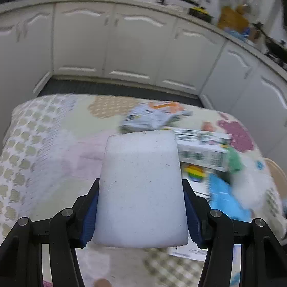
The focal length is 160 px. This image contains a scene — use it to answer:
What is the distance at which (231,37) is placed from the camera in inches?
35.51

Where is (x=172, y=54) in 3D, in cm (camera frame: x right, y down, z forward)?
(23.3, -72.2, 111.9)

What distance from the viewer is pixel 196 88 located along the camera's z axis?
1402mm

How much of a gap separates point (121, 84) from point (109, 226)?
53.08 inches

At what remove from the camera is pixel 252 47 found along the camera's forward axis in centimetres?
73.7

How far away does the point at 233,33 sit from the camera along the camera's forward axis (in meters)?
0.890

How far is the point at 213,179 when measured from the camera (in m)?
0.219

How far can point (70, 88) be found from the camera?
1.123 meters

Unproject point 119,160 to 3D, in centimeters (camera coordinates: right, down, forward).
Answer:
(-1.8, 1.2, 11.4)

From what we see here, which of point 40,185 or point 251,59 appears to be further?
point 251,59

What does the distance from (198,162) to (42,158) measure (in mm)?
229

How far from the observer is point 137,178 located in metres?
0.103

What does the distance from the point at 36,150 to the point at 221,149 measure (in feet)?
0.881

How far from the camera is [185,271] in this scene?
150mm

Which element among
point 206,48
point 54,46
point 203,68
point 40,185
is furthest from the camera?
point 203,68

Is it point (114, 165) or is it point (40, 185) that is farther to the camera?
point (40, 185)

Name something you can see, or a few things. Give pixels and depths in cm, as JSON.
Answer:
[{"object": "white foam block", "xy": [141, 162], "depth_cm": 11.0}, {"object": "snack bag", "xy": [153, 115], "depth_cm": 26.5}, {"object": "milk carton", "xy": [202, 149], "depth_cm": 19.5}]

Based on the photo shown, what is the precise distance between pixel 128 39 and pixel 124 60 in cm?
19.4
